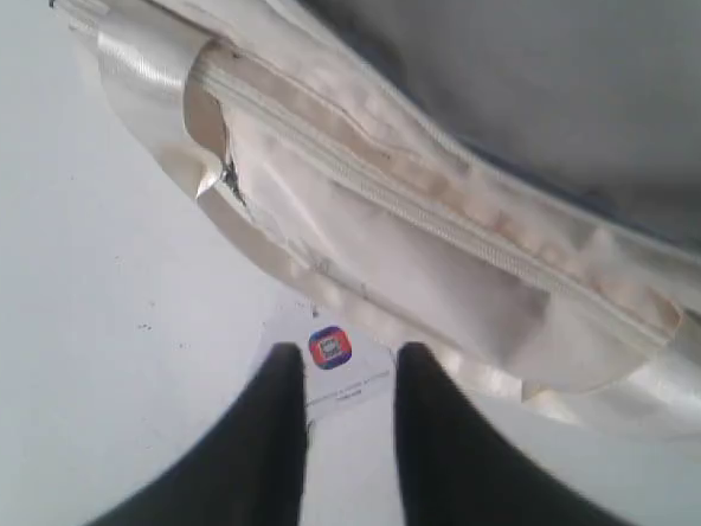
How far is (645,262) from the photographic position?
179 millimetres

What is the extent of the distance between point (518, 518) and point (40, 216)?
416 millimetres

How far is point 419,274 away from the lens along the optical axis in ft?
0.783

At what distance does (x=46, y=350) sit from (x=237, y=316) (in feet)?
0.440

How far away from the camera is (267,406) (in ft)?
0.292

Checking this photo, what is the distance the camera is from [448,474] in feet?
0.244

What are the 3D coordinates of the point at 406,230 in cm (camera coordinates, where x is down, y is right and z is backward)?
(-1.3, 2.2, -22.5)

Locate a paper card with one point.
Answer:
(332, 348)

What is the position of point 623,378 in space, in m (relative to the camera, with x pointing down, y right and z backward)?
(0.042, 0.100, -0.221)

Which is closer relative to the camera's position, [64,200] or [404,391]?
[404,391]

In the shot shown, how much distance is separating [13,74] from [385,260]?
0.333 m

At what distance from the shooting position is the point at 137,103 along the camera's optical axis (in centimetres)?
23.3

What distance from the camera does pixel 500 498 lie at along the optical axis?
6.8 cm

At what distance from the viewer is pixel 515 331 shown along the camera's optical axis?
9.53 inches

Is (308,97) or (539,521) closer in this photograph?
(539,521)

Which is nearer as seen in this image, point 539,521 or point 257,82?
point 539,521

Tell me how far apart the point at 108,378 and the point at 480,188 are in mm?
307

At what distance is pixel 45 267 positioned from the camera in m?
0.401
